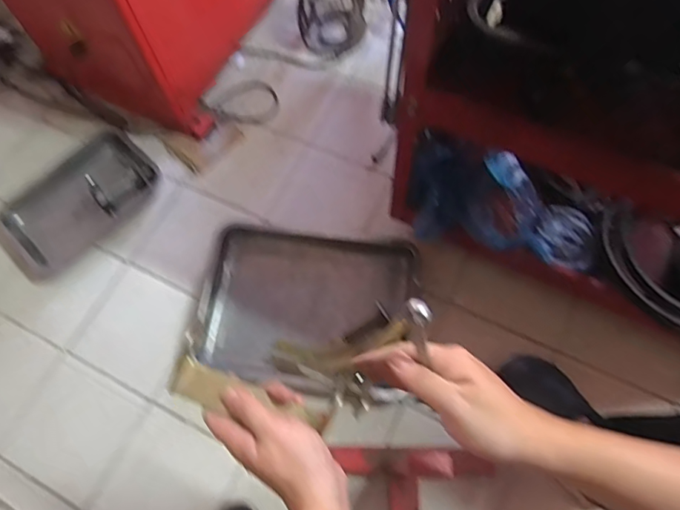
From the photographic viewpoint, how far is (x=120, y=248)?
0.967 meters

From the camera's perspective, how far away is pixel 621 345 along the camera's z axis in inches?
33.93

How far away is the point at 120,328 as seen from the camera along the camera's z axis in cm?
91.3

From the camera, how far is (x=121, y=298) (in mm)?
935

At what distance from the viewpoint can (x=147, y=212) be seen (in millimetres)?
989

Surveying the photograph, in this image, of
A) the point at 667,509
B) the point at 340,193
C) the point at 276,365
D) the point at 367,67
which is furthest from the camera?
the point at 367,67

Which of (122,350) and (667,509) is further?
(122,350)

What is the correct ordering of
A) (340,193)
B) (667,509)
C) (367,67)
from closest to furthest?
(667,509) → (340,193) → (367,67)

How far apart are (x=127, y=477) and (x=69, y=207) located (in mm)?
542

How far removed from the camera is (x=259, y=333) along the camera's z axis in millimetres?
907

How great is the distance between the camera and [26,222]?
3.215 feet

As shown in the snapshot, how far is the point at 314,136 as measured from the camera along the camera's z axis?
1.048 metres

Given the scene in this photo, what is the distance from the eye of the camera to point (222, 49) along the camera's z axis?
1190mm

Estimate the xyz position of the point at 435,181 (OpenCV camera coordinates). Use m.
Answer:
(0.155, -0.119, 0.814)

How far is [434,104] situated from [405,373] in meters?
0.376

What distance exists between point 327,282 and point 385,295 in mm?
113

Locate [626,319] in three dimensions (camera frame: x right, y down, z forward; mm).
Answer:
(482, 109, 856)

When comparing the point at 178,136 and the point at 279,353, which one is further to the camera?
the point at 178,136

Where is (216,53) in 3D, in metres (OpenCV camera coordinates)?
(-0.300, -0.489, 1.187)

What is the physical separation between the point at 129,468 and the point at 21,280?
42.7 centimetres

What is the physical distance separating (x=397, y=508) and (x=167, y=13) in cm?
106.9

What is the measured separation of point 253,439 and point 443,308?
59.3 cm

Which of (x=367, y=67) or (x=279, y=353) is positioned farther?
(x=367, y=67)
